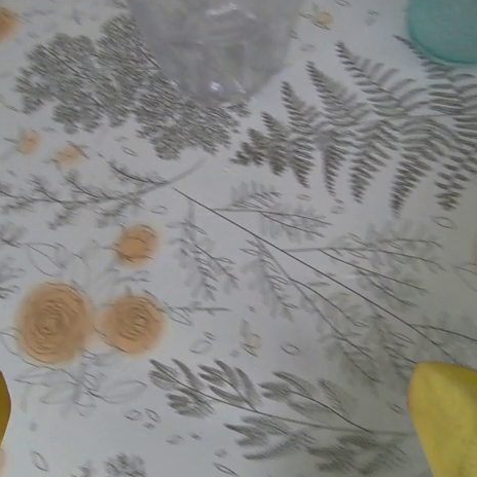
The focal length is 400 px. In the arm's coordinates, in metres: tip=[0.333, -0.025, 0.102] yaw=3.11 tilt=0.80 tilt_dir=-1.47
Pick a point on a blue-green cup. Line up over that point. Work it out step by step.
Blue-green cup: at (460, 28)
Where the gripper would land: (233, 383)
Error right in the picture ≈ 0.107 m
Error up in the picture ≈ 0.146 m
Picture right, in the arm's axes = (cos(yaw), sin(yaw)) = (cos(3.11), sin(3.11)) = (-1.000, 0.032)
Picture up, in the arm's axes = (-sin(yaw), cos(yaw)) = (-0.032, -1.000)
Move = error right × picture right + error up × picture up = 0.107 × (-1.000, 0.032) + 0.146 × (-0.032, -1.000) = (-0.112, -0.143) m
Goal = tip + move = (0.333, -0.025) + (-0.112, -0.143) = (0.221, -0.168) m
Distance to move = √((-0.112)² + (-0.143)²) = 0.182 m
Already lined up (within 0.02 m)? 0.182 ≥ 0.02, so no
